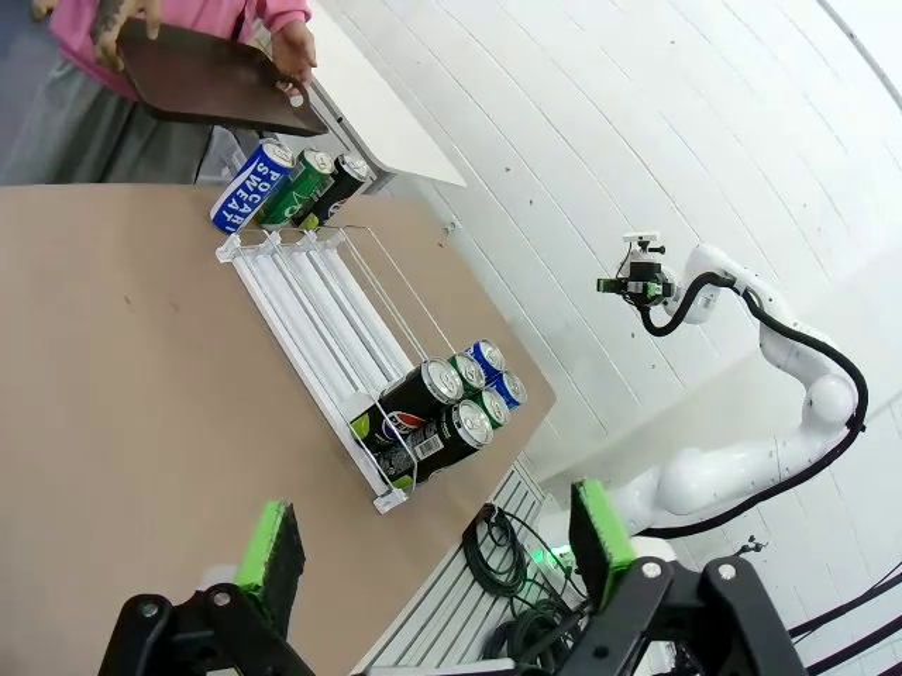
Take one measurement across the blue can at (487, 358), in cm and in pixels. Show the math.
True span ≈ 5.0 cm
Edge pixels: (476, 343), (499, 374)
Span in the image = √((499 - 476)² + (374 - 343)²) = 39 px
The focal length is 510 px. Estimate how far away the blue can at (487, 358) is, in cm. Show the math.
Depth = focal length × true span / span in the image = 510 × 5.0 / 39 = 65.4 cm
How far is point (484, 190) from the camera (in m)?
2.164
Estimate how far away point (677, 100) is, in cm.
176.4
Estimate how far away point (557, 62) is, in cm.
191.7
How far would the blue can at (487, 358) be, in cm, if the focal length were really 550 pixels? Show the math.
Depth = focal length × true span / span in the image = 550 × 5.0 / 39 = 70.5 cm
